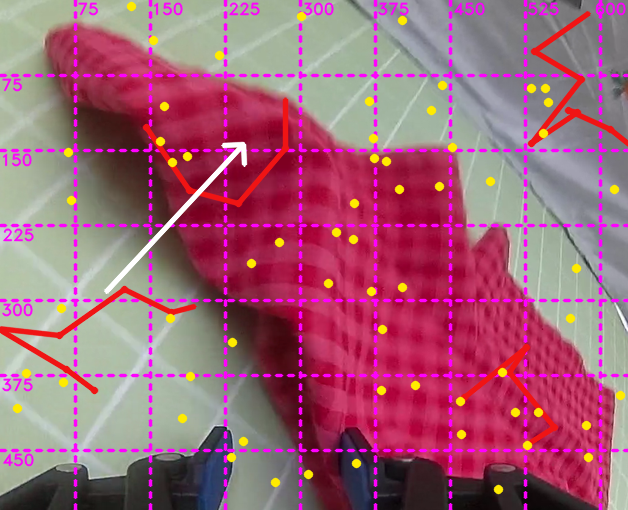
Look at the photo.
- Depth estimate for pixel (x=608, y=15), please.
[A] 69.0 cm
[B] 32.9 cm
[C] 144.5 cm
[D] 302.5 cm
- [B]
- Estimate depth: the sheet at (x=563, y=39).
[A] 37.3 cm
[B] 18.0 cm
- [A]
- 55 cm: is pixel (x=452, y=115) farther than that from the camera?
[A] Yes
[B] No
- [B]
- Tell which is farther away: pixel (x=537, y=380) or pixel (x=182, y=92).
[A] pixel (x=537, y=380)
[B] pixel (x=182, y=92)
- [A]
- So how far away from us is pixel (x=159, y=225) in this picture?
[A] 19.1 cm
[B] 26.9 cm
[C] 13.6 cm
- [A]
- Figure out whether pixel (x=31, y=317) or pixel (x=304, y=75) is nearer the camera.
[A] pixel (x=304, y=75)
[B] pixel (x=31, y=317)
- [B]
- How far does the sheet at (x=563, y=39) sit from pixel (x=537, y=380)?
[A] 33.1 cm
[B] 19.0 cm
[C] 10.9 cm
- [A]
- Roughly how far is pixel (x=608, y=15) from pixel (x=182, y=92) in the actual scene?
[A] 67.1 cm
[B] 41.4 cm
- [B]
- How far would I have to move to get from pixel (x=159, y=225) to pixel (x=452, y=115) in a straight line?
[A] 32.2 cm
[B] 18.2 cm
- [A]
